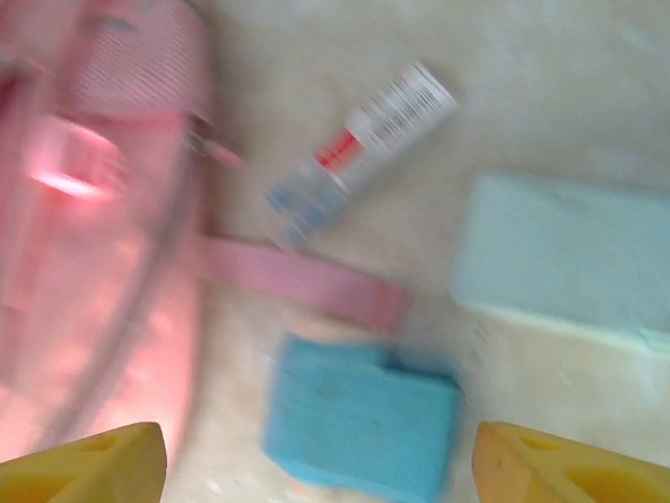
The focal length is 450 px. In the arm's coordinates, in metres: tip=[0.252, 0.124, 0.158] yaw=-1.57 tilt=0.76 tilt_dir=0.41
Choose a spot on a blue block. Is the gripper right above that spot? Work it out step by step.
Blue block: pixel (362, 418)
Spot straight below the gripper: (395, 415)
Error right in the image: about -0.014 m
Error up in the image: about -0.001 m
Image right, in the arm's axes = (cos(yaw), sin(yaw)) = (cos(-1.57), sin(-1.57)) = (0.001, -1.000)
Image up, in the arm's axes = (-sin(yaw), cos(yaw)) = (1.000, 0.001)
Move = error right * image right + error up * image up = -0.014 * (0.001, -1.000) + (-0.001) * (1.000, 0.001) = (-0.001, 0.014) m
Target = tip + move = (0.252, 0.124) + (-0.001, 0.014) = (0.251, 0.138) m
Distance to move = sqrt((-0.001)^2 + 0.014^2) = 0.014 m
Lined up (within 0.02 m)? 0.014 < 0.02, so yes
